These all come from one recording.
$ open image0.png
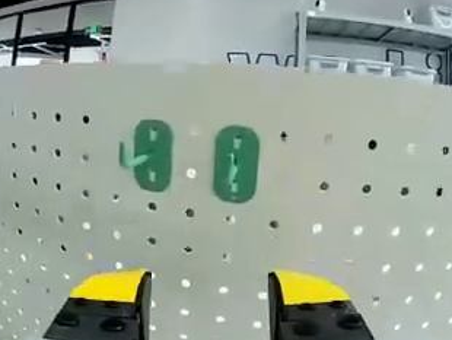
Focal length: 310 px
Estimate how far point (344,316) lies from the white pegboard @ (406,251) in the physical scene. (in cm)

12.4 cm

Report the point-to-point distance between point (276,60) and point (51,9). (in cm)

308.6 cm

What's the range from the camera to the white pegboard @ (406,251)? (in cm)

16.7 cm

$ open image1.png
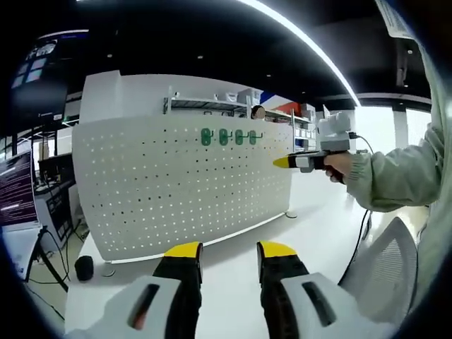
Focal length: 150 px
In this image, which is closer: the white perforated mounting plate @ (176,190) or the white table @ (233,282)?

The white table

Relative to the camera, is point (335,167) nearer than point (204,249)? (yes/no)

Yes

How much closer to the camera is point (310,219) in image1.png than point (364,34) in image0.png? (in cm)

157.5 cm

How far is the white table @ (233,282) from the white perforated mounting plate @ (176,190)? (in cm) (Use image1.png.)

25.6 cm

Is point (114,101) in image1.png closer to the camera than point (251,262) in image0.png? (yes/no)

No

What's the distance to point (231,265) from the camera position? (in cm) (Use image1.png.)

32.6 cm

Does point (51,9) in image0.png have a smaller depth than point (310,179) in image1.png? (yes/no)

No

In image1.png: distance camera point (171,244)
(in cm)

35.5 cm

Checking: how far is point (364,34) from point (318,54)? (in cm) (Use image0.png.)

44.8 cm

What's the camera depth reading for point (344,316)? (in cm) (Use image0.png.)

7.4 cm

